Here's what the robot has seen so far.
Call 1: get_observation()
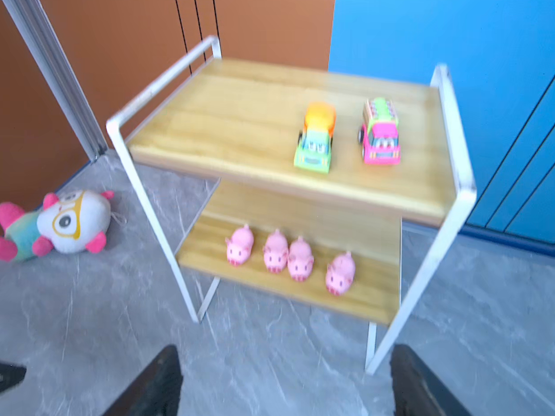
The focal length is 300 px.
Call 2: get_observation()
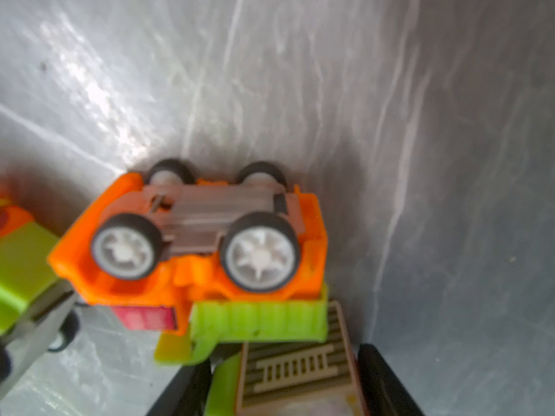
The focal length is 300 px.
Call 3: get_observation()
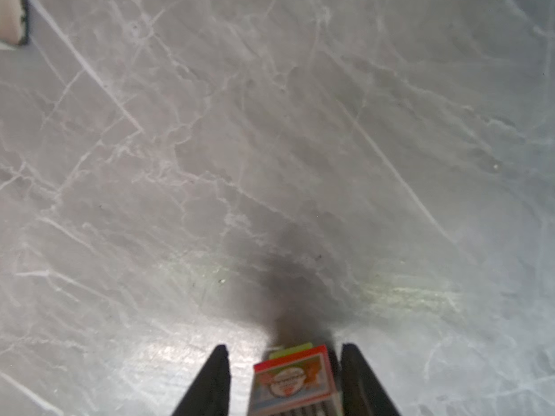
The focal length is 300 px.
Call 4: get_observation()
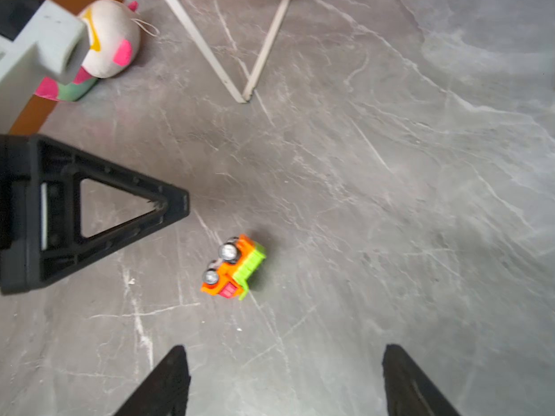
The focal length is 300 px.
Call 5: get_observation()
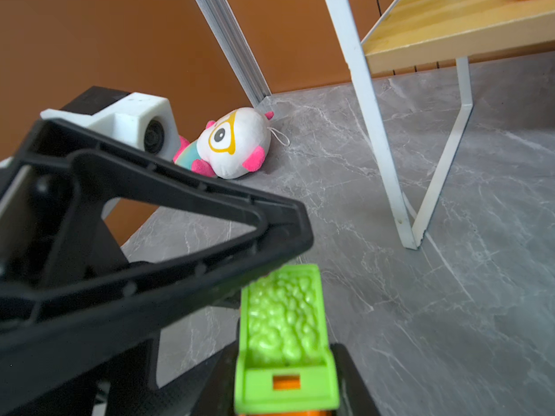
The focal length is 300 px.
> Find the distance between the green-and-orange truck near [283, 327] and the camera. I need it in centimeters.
Approximately 8.9 centimeters.
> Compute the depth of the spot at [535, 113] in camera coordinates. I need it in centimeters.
It's about 29.0 centimeters away.
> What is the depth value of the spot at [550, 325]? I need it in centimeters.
The depth is 18.0 centimeters.
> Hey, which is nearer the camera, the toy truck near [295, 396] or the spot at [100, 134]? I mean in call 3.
The toy truck near [295, 396] is nearer.
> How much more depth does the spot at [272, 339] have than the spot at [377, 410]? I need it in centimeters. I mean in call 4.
4.3 centimeters.
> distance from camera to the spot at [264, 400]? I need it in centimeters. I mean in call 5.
About 7.5 centimeters from the camera.
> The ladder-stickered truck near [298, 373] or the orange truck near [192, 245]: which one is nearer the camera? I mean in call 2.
The orange truck.
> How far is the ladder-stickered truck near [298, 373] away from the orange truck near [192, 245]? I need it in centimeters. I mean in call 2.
Around 4.4 centimeters.
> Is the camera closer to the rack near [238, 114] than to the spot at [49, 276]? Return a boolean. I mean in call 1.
True
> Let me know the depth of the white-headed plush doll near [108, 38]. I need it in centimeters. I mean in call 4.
The camera is 43.9 centimeters from the white-headed plush doll near [108, 38].
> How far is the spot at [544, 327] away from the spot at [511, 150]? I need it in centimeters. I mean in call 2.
Roughly 6.4 centimeters in a straight line.
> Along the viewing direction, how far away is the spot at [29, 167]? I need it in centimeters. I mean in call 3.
12.4 centimeters, roughly.
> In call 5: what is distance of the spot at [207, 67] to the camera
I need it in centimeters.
It's about 64.6 centimeters away.
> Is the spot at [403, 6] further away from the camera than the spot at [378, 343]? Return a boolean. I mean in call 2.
False
